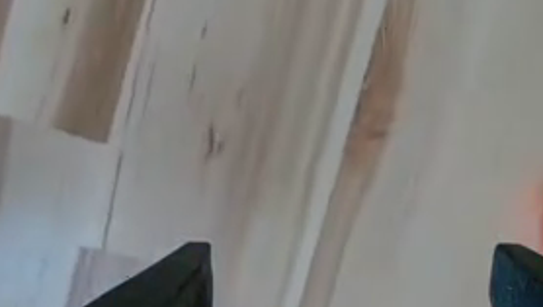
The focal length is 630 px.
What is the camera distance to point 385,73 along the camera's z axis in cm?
25.2

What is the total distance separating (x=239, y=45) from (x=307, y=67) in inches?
1.09

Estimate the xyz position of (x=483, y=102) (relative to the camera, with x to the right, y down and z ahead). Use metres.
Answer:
(0.088, -0.021, 0.259)

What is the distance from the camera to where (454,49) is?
25.5 centimetres

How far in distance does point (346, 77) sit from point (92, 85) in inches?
3.80

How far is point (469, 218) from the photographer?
26.3 centimetres

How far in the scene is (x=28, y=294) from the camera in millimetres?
242

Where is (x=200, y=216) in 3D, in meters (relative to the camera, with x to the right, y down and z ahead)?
(-0.027, 0.024, 0.248)

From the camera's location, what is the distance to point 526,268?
92mm

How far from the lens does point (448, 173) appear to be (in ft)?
0.851

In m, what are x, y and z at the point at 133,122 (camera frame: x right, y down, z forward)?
(-0.051, -0.012, 0.241)

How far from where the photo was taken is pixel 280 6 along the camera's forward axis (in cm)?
24.4

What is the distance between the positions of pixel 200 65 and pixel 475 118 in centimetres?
11.4

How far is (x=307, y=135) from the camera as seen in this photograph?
25.0cm

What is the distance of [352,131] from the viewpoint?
25.2cm

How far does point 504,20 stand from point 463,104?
3.8cm

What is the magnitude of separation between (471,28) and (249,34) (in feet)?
0.298

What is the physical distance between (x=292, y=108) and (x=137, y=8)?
0.225ft
